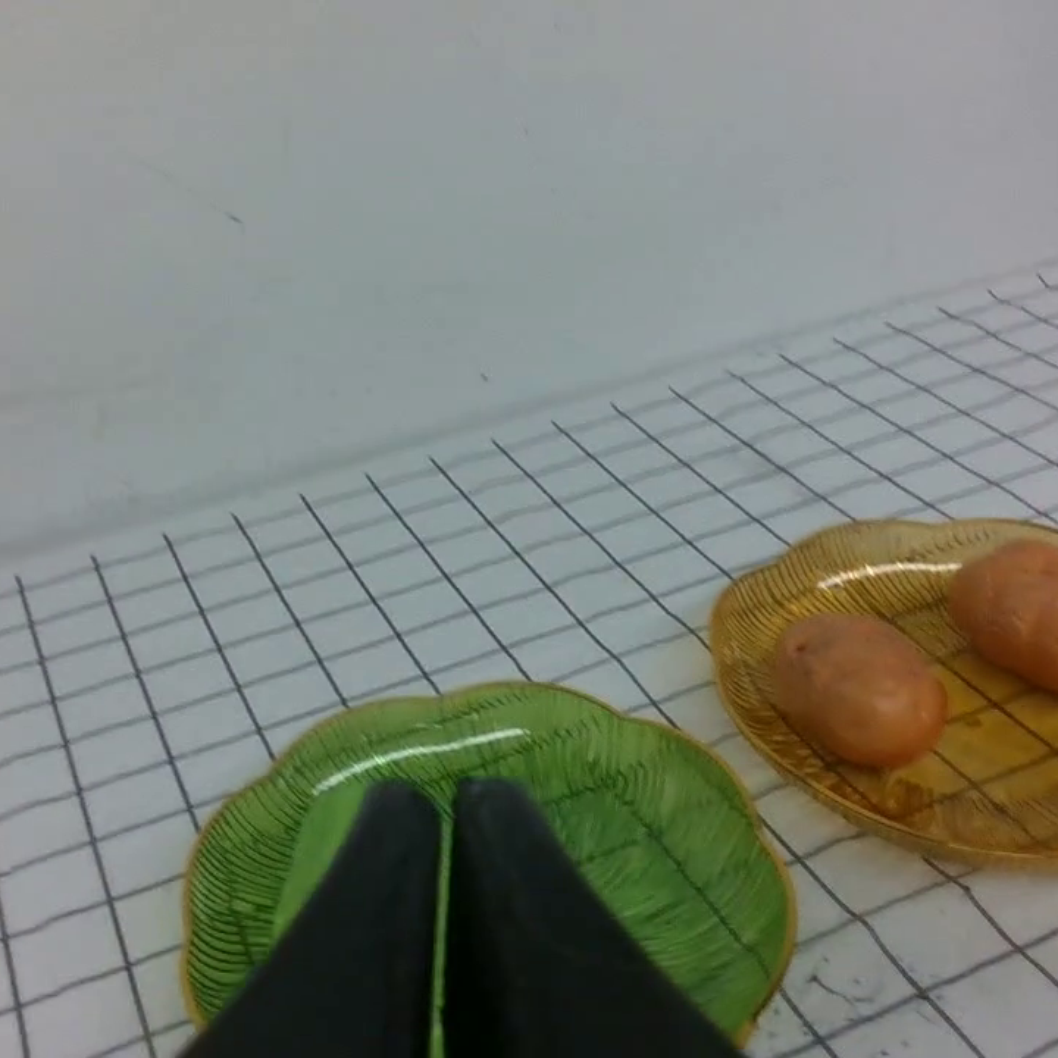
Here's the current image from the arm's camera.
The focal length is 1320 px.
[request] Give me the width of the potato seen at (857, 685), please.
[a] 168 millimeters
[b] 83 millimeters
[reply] b
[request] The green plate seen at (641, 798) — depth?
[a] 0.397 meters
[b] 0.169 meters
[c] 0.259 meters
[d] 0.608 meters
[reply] d
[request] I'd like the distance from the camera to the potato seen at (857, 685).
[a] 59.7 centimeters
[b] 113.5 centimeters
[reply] a
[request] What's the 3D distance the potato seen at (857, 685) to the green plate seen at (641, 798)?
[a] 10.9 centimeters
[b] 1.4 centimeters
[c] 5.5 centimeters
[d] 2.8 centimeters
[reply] a
